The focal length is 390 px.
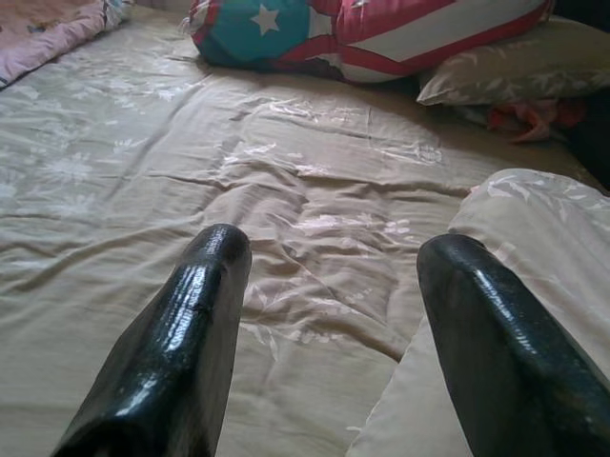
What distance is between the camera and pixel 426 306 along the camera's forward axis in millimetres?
103

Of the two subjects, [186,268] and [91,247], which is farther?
[91,247]

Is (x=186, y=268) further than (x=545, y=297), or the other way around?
(x=545, y=297)

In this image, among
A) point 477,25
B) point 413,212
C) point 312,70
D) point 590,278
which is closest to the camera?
point 590,278

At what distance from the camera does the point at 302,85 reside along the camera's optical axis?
100.2 cm

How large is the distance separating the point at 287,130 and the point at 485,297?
0.79 m

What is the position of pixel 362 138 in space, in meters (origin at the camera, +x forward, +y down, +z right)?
(0.842, -0.197, 0.116)

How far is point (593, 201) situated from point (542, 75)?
40.7 centimetres

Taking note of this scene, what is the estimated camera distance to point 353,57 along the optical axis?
3.172 ft

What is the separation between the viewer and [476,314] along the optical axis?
0.240 feet

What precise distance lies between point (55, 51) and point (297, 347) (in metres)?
0.96

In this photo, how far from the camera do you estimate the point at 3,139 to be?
67.1 cm

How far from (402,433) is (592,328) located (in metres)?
0.23

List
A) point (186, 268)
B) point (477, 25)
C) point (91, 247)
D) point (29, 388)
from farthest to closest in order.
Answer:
1. point (477, 25)
2. point (91, 247)
3. point (29, 388)
4. point (186, 268)

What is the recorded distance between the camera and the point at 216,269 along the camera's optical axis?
0.08 m

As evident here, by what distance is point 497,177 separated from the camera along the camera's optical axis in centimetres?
63.6

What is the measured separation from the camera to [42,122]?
28.74 inches

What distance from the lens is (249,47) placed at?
989 millimetres

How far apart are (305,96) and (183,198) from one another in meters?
0.47

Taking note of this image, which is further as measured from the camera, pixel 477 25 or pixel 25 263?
pixel 477 25

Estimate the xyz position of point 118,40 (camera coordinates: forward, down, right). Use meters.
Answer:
(1.079, -0.531, -0.535)

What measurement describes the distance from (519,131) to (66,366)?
978mm

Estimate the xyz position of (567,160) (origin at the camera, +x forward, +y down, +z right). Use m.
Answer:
(0.900, -0.161, 0.602)
